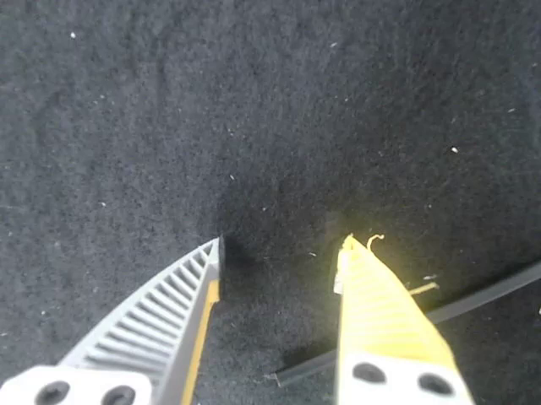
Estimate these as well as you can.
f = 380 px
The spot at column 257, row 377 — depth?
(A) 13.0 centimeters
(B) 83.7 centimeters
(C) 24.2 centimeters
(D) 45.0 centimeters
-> A
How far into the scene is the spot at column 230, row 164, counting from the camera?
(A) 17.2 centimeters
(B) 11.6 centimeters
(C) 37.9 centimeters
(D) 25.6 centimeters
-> B
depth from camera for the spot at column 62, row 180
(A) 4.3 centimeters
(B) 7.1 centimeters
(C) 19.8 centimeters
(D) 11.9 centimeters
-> D
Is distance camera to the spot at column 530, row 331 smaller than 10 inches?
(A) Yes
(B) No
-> A
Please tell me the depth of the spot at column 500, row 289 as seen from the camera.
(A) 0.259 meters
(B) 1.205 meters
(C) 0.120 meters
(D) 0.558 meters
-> C
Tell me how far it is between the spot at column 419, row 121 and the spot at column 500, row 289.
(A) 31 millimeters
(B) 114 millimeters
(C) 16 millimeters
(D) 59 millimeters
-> D
